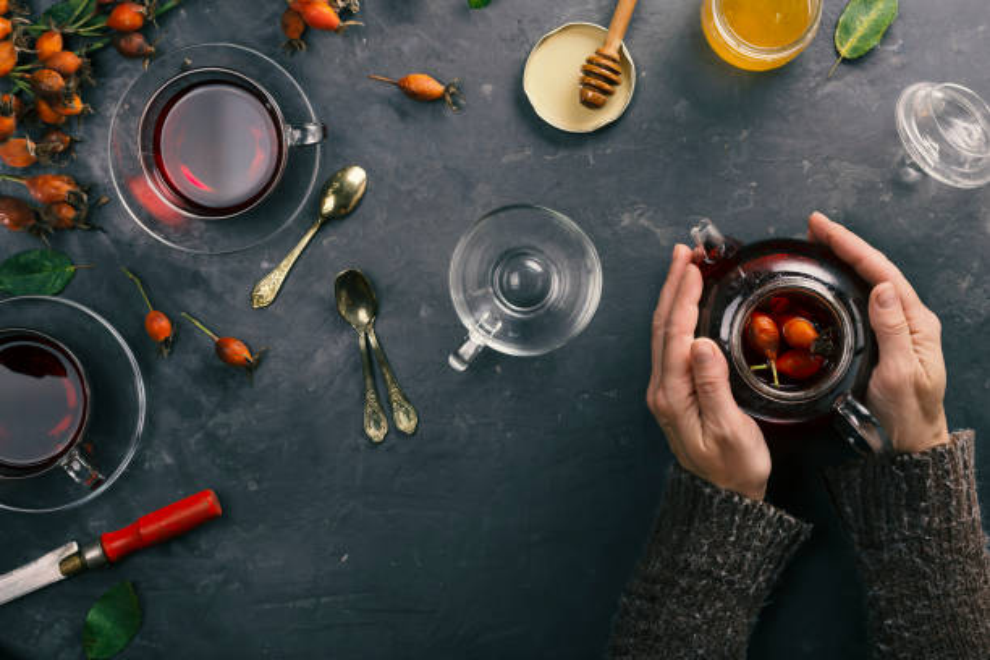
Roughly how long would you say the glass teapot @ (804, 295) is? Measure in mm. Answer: About 171 millimeters
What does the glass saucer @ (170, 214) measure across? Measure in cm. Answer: About 14.7 centimeters
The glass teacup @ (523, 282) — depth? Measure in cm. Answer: About 82.3 centimeters
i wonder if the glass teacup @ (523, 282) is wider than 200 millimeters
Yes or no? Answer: No
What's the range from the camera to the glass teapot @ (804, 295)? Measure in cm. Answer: About 67.1 centimeters
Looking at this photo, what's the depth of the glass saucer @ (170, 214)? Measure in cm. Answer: About 80.3 centimeters
